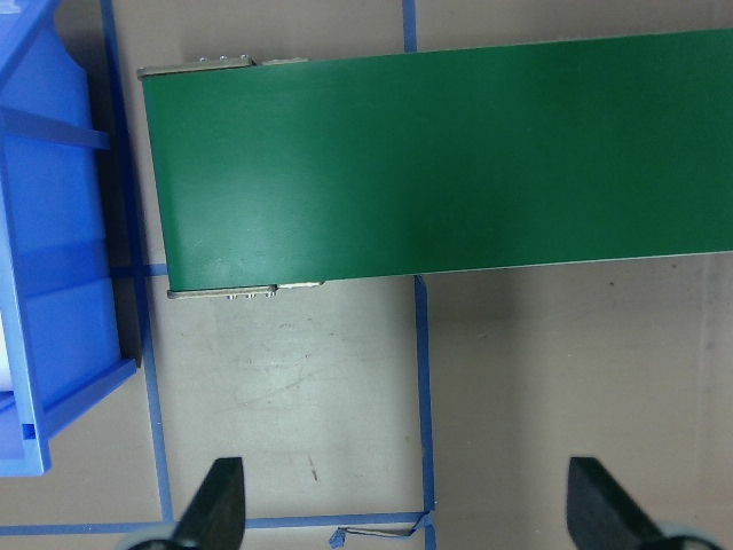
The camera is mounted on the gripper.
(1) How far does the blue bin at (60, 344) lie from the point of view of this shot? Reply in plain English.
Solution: Roughly 372 mm from the viewpoint.
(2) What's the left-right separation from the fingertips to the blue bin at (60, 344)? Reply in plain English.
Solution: Maybe 231 mm left.
